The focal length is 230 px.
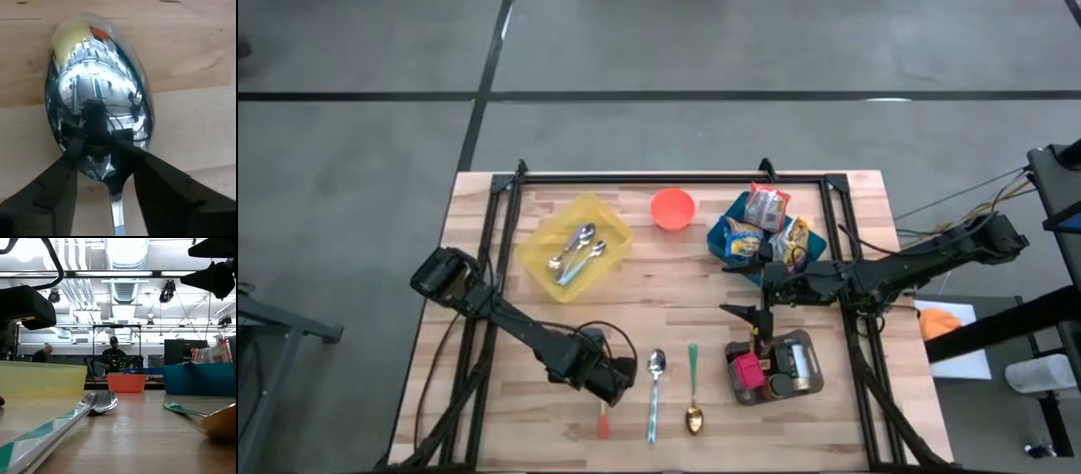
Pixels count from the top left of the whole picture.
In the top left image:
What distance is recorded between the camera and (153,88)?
10.7 cm

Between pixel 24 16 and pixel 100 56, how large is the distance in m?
0.033

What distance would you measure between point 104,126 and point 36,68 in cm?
3.6

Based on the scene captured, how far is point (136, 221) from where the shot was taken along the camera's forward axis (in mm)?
127

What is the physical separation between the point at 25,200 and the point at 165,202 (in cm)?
4.2

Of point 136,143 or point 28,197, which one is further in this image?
point 136,143

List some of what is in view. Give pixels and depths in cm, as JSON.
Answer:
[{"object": "spoon", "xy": [97, 133], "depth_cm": 8.7}]

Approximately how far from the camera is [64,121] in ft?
0.281

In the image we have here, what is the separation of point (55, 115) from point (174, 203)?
0.050 metres

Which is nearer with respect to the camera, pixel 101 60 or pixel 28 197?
pixel 28 197

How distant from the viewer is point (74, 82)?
8.3 centimetres

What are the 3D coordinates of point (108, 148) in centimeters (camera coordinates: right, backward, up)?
(-0.4, -8.9, -1.2)

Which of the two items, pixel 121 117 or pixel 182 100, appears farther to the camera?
pixel 182 100

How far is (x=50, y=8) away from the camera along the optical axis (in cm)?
8.6

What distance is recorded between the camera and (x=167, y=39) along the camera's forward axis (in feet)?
0.336

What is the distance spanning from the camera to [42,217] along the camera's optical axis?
0.156 feet

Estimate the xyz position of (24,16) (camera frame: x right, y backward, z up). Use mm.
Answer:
(-36, -84, 39)

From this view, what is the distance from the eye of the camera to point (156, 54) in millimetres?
103
